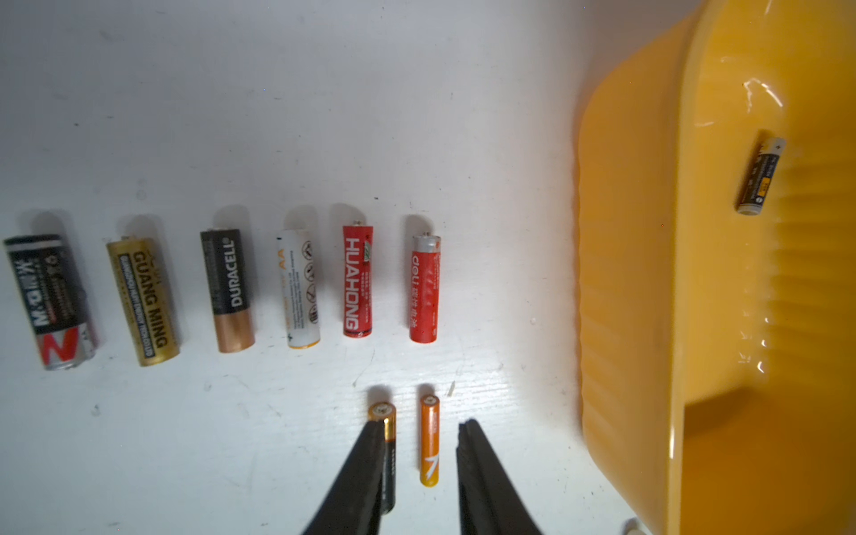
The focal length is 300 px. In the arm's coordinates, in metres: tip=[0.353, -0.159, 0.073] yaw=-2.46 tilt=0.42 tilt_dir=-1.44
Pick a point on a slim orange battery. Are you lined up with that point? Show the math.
Slim orange battery: pixel (430, 440)
Spot straight below the gripper: (397, 356)
Error right in the image ≈ 0.016 m
Error up in the image ≈ -0.040 m
Image right, in the arm's axes = (cos(yaw), sin(yaw)) = (cos(-2.46), sin(-2.46)) = (-0.777, -0.630)
Image up, in the arm's axes = (-sin(yaw), cos(yaw)) = (0.630, -0.777)
Move = error right * image right + error up * image up = 0.016 * (-0.777, -0.630) + (-0.040) * (0.630, -0.777) = (-0.038, 0.021) m
New position = tip + move = (0.353, -0.159) + (-0.038, 0.021) = (0.315, -0.138) m
Length of the move = sqrt((-0.038)^2 + 0.021^2) = 0.043 m
Lined up (within 0.02 m)? 0.043 >= 0.02, so no
